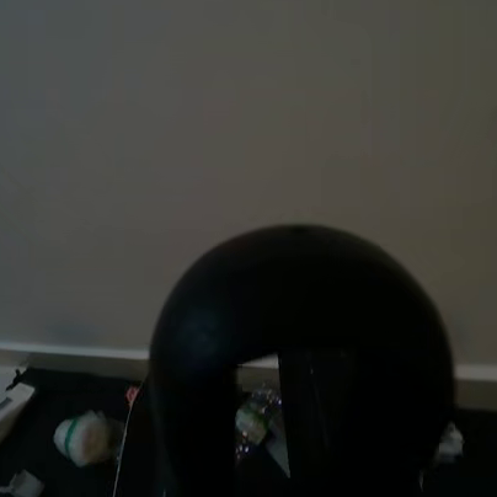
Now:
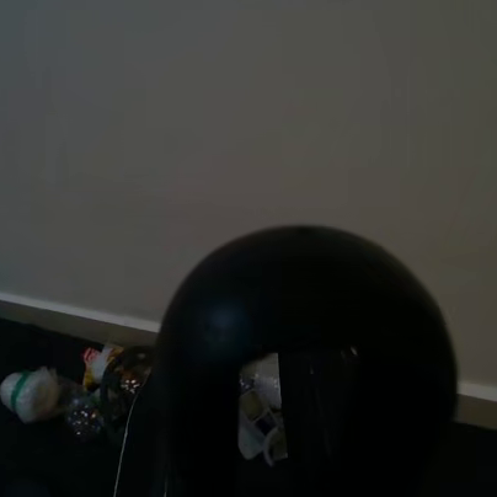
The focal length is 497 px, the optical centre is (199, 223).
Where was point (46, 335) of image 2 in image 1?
[94, 381]
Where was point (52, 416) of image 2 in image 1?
[105, 458]
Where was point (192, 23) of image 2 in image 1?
[126, 68]
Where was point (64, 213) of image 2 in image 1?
[77, 261]
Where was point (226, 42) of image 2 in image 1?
[159, 78]
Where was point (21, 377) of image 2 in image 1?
[71, 422]
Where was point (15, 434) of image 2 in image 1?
[73, 480]
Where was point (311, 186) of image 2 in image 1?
[278, 194]
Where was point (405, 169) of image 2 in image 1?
[357, 160]
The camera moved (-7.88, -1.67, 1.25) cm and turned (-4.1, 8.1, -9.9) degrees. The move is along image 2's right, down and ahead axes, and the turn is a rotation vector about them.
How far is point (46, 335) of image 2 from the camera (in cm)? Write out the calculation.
Match in image 1: (94, 381)
Lens distortion: small
Without the rotation = (94, 381) rotated by (4.1, -8.1, 9.9) degrees = (-3, 322)
Shift in x = -3 − 46 = -49 px
Pixels from centre = -3 − 199 = -202 px
Depth = (focal length × move right − pixels from centre × move ahead) ÷ shift = (497 × (-7.88) − (-202) × 1.25) ÷ (-49) = (-3916.36 − (-252.5)) ÷ (-49) = -3663.86 ÷ (-49) = 74.8 cm
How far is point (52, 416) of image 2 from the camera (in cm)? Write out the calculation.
Match in image 1: (105, 458)
Lens distortion: small
Without the rotation = (105, 458) rotated by (4.1, -8.1, 9.9) degrees = (-3, 399)
Shift in x = -3 − 52 = -55 px
Pixels from centre = -3 − 199 = -202 px
Depth = (focal length × move right − pixels from centre × move ahead) ÷ shift = (497 × (-7.88) − (-202) × 1.25) ÷ (-55) = (-3916.36 − (-252.5)) ÷ (-55) = -3663.86 ÷ (-55) = 66.6 cm
